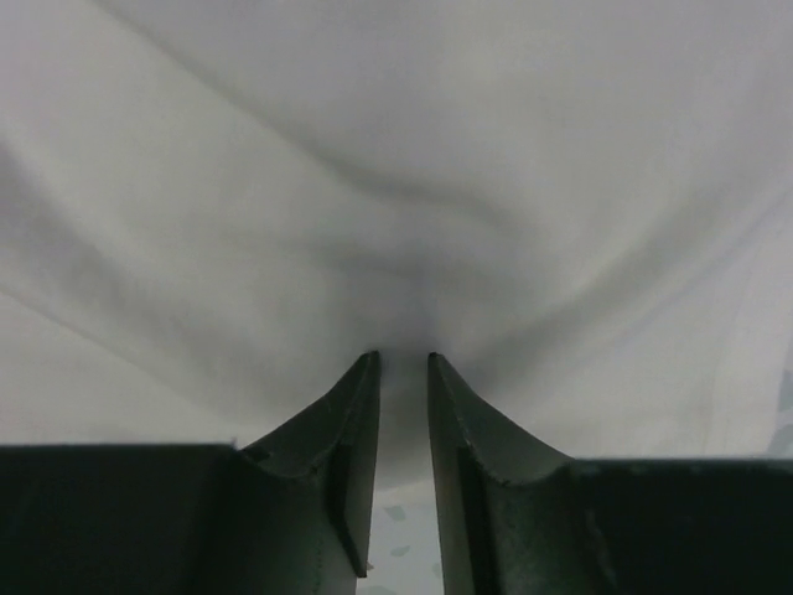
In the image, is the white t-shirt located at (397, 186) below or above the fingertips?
The white t-shirt located at (397, 186) appears above the fingertips in the image.
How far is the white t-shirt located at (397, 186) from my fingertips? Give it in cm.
The separation between the fingertips and the white t-shirt located at (397, 186) measures 5.4 cm.
